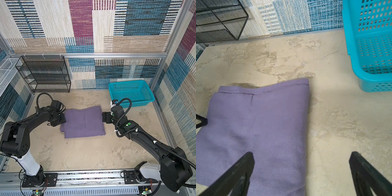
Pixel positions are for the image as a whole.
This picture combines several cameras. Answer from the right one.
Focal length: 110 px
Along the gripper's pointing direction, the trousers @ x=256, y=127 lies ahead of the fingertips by one hundred sixty-nine millimetres.
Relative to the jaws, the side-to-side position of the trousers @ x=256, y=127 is one hundred twenty-three millimetres left.
